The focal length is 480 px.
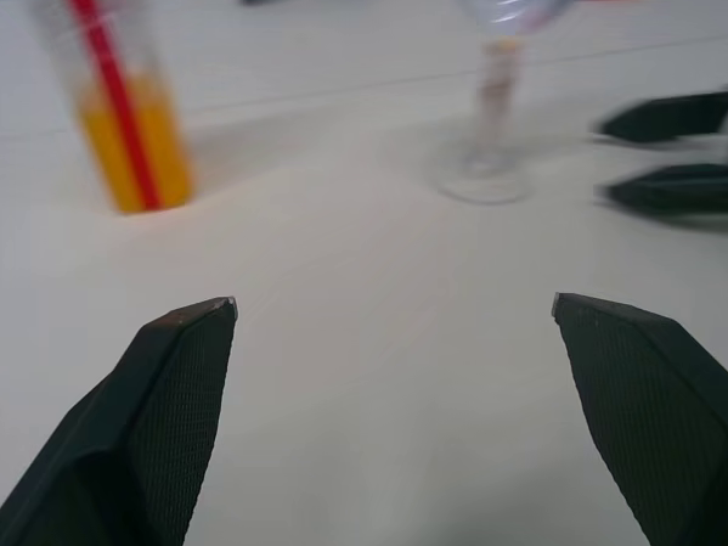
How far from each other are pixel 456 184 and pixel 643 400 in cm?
23.2

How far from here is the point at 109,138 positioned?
24.6 centimetres

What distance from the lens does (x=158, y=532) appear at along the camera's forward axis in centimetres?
6.4

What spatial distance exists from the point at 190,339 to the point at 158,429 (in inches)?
0.61

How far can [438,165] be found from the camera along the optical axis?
1.004 feet

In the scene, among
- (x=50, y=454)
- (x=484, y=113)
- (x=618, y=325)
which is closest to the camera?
(x=50, y=454)

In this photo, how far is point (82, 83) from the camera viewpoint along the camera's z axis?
22.9 cm

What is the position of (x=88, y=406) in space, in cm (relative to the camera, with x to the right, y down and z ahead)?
(-3.6, 1.7, 6.2)

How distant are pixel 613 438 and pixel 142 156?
0.255m

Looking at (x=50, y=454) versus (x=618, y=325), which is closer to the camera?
(x=50, y=454)

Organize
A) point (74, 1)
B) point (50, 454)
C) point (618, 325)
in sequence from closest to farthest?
point (50, 454)
point (618, 325)
point (74, 1)

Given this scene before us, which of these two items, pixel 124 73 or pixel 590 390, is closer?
pixel 590 390

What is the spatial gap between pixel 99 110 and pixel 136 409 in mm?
228

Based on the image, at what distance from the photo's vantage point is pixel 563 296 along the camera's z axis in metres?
0.102

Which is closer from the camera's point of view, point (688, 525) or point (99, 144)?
point (688, 525)

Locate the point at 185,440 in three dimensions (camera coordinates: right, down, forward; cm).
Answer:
(-2.7, 2.6, 7.3)

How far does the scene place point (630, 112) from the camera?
0.329 metres

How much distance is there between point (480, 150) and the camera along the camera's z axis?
0.315 m

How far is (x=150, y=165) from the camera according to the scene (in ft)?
0.855

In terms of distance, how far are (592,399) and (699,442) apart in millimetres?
26

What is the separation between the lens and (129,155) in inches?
9.96

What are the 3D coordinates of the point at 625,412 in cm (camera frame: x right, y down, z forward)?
(4.2, 2.3, 7.8)
